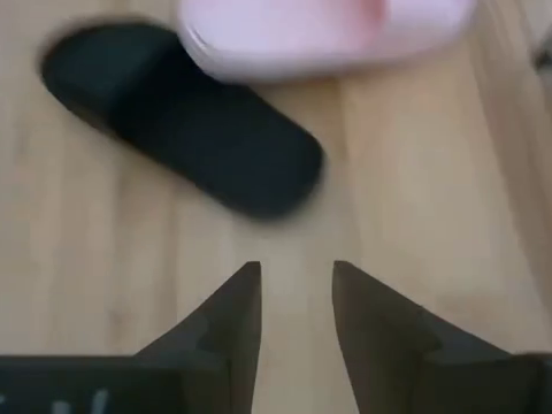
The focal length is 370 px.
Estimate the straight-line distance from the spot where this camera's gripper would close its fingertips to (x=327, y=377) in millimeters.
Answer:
164

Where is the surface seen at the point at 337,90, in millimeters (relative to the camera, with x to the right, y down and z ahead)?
(51, -96, 308)

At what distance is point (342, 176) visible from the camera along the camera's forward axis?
285mm

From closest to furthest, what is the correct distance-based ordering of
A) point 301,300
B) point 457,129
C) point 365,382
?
point 365,382 < point 301,300 < point 457,129

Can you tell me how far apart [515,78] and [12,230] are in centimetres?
42.0

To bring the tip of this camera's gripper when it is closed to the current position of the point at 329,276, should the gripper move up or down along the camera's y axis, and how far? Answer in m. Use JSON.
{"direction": "down", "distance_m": 0.030}

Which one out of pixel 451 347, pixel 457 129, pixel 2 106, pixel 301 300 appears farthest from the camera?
pixel 2 106

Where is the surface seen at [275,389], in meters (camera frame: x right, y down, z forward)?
(0.000, 0.119, 0.242)

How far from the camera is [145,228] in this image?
282mm

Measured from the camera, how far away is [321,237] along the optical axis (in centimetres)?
27.1

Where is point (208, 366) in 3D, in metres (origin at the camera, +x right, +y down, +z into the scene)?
(-0.008, 0.020, 0.045)

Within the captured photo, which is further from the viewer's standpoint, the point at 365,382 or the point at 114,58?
the point at 114,58

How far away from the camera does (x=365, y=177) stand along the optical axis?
0.929ft

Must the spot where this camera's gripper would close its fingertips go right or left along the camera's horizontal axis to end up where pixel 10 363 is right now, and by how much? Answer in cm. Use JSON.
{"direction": "left", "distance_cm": 3.3}

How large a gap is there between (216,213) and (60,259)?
125 millimetres

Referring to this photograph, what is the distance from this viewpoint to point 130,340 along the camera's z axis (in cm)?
25.7

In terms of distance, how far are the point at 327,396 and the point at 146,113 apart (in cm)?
23.2

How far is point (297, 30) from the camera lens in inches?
9.95

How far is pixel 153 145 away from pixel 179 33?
0.257 feet

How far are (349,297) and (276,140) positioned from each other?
0.186 m

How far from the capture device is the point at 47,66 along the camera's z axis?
0.293 meters

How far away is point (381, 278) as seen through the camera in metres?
0.259

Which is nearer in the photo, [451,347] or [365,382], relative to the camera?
[451,347]

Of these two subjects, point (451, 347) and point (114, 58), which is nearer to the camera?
point (451, 347)

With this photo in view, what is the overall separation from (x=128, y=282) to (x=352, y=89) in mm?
232

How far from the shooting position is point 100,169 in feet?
0.986

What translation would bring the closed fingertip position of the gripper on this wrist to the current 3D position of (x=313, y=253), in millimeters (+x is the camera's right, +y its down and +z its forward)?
(19, 14, 158)
